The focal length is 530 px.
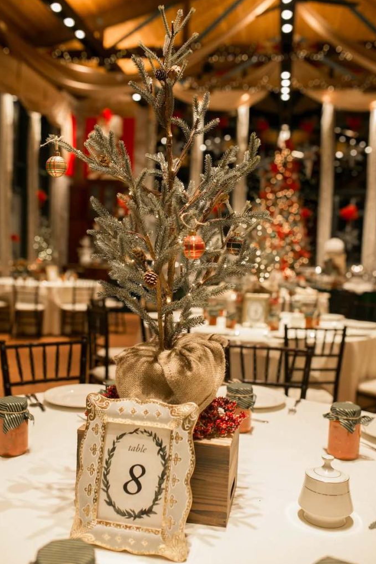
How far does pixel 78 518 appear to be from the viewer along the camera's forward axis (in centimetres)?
107

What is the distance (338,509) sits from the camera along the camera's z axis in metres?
1.11

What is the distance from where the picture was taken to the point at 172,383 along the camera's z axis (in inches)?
44.0

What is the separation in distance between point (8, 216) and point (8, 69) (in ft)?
7.39

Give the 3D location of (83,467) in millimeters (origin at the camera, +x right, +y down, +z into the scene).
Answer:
(-216, 382, 1100)

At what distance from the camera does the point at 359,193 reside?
1128 cm

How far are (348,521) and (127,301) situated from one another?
686 millimetres

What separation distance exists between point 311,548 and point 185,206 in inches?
29.6

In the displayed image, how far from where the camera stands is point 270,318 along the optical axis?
3.86 metres

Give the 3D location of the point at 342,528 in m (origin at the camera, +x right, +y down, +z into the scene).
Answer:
(0.33, 0.52, 1.13)

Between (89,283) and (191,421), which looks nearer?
(191,421)

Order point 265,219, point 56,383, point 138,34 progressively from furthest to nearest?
point 138,34 → point 56,383 → point 265,219

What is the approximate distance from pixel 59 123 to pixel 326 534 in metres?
10.4

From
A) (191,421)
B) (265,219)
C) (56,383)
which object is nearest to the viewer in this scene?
(191,421)

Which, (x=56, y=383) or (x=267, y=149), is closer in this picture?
(x=56, y=383)

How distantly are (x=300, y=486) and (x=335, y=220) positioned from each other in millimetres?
10687

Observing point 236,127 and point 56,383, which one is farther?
point 236,127

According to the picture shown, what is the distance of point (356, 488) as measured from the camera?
1.32 m

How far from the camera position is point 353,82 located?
10423 millimetres

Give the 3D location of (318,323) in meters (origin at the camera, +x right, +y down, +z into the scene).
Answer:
(0.99, 0.32, 4.06)

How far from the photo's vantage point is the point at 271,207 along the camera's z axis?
7.45m

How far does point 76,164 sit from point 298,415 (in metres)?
10.8

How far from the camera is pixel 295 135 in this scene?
11.6 m
